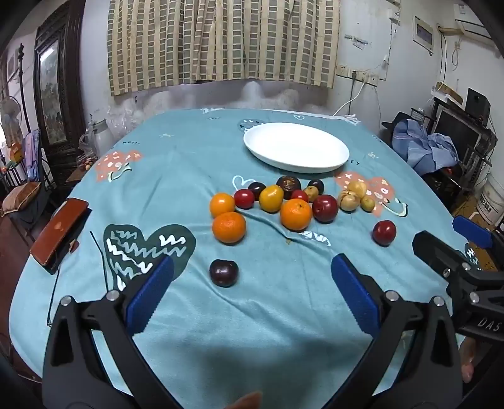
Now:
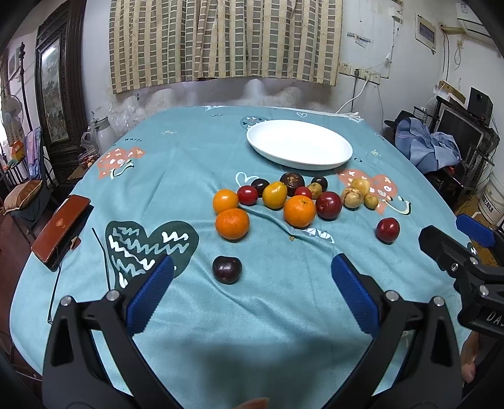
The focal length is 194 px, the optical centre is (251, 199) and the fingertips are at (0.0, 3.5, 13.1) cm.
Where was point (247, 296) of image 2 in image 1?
[244, 299]
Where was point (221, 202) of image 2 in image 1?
[218, 206]
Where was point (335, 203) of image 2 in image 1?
[332, 206]
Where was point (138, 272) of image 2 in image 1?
[136, 275]
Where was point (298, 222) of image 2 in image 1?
[294, 225]
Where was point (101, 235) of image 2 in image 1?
[99, 238]
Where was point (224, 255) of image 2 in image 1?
[220, 259]
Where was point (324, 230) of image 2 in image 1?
[321, 233]
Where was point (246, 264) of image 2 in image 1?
[243, 267]
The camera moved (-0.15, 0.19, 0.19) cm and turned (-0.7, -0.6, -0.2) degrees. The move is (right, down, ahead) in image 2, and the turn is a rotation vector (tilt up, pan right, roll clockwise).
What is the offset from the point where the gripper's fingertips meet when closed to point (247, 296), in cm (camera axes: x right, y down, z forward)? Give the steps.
Same point in image 1: (244, 299)
Lens distortion: small
Without the rotation = (244, 299) rotated by (0.7, 0.6, 0.2) degrees = (246, 296)
Disparity in x = 246 - 247 = -1 px, too small to triangulate
Depth ≈ 18.9 cm
Right of the camera ≈ -0.5 cm
Down from the camera ≈ 10.4 cm
From the fingertips = (right, down, depth) - fingertips = (-0.5, 10.4, 18.9) - (0.0, 3.5, 13.1) = (-0.5, 6.9, 5.8) cm
Between the fingers? no
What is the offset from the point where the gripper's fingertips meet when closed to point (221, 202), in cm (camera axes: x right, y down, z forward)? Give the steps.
Same point in image 1: (218, 206)
Lens distortion: small
Without the rotation = (218, 206) rotated by (0.7, 0.6, 0.2) degrees = (220, 204)
Disparity in y = 204 - 202 = 2 px, too small to triangulate
Depth ≈ 26.8 cm
Right of the camera = (x - centre x) · depth / focal length = (221 - 251) · 26.8 / 194 = -4.1 cm
Down from the camera = (y - centre y) · depth / focal length = (202 - 199) · 26.8 / 194 = 0.4 cm
From the fingertips = (right, down, depth) - fingertips = (-4.1, 0.4, 26.8) - (0.0, 3.5, 13.1) = (-4.1, -3.1, 13.7) cm
Between the fingers? no
